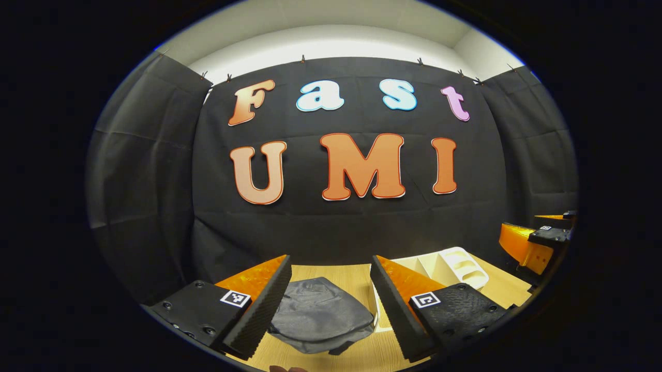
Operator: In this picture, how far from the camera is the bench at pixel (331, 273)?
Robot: Approx. 27.0 in.
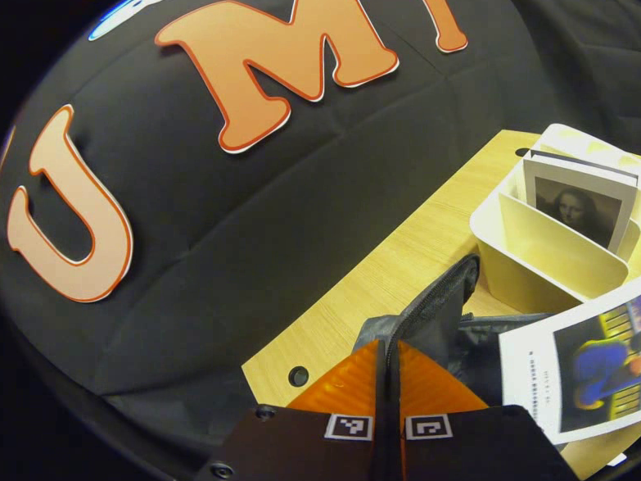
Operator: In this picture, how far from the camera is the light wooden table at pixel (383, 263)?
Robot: Approx. 22.9 in.
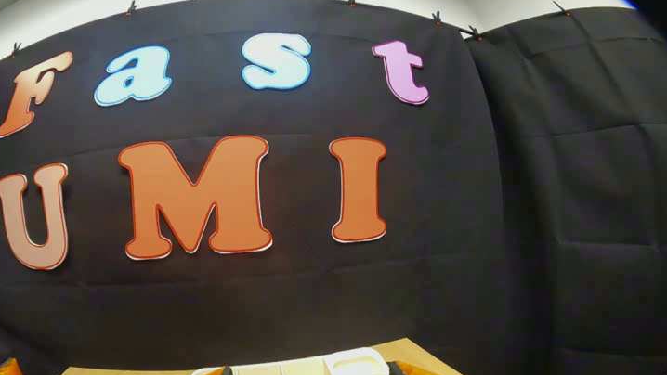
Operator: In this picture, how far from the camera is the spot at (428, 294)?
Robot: Approx. 34.3 in.
